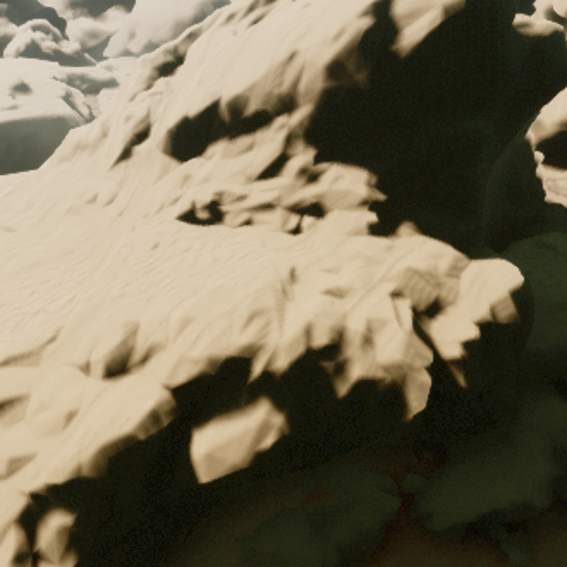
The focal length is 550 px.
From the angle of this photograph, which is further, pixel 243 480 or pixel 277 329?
pixel 277 329

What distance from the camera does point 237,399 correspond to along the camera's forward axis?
11.1 metres

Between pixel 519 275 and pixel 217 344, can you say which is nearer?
pixel 217 344

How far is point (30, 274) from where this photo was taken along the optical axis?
1624 centimetres

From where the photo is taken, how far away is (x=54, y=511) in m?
10.4

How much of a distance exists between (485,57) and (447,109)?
49.0 inches

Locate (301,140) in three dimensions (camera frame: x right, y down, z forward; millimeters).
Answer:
(308, -3597, 15068)

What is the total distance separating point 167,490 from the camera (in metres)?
10.9

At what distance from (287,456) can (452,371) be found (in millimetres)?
3803

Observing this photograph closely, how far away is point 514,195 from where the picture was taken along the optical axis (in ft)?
79.2

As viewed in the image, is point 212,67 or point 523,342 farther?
point 212,67

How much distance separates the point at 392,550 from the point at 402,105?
10363 millimetres

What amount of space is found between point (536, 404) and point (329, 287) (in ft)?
21.8

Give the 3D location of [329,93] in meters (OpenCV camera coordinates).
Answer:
(0.95, -4.58, 14.70)

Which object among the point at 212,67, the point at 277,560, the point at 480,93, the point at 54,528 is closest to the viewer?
the point at 54,528

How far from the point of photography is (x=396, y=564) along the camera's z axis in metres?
11.8

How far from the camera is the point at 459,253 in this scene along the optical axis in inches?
532

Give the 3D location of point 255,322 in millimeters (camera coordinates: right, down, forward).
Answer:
(-661, 858, 11588)

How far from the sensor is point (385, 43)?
14.4m

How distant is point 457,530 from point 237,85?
41.2 ft

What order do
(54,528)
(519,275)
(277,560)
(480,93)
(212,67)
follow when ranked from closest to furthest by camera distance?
(54,528)
(277,560)
(519,275)
(480,93)
(212,67)

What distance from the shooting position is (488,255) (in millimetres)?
13517

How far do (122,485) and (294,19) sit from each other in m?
13.1
